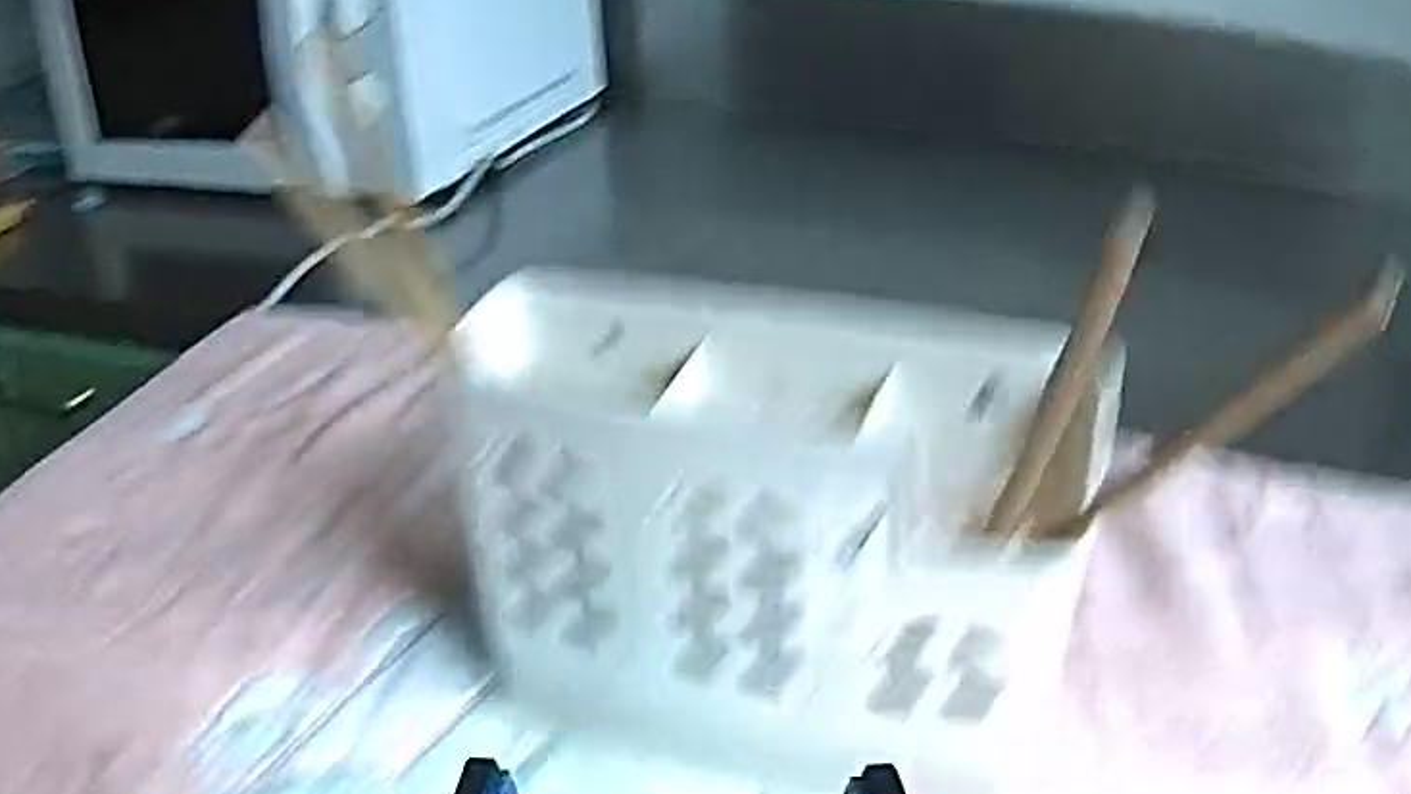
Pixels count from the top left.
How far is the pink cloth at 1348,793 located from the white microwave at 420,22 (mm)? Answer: 766
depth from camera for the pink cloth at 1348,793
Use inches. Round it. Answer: 14
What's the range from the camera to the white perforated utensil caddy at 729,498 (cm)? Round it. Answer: 33
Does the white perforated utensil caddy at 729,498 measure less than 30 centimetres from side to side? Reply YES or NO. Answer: YES
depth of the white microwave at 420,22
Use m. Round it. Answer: 0.81
